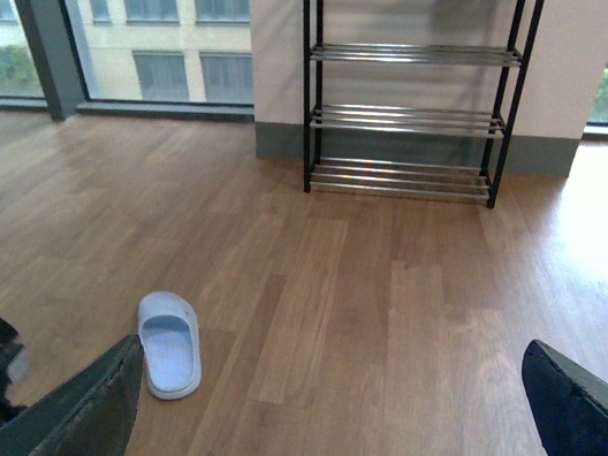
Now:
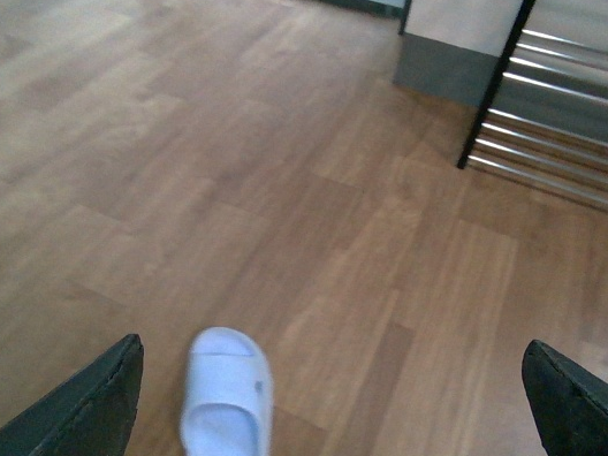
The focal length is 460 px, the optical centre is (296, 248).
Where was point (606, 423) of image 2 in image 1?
on the gripper
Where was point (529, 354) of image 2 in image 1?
on the gripper
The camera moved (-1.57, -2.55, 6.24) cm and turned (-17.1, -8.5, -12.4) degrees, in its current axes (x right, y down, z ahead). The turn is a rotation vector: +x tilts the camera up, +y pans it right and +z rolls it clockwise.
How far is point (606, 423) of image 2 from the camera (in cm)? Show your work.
In image 1: it moves with the camera, so can't triangulate
Depth by eye ≈ 7.4 cm
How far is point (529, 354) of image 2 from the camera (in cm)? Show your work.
In image 1: it moves with the camera, so can't triangulate
Depth by eye ≈ 9.7 cm
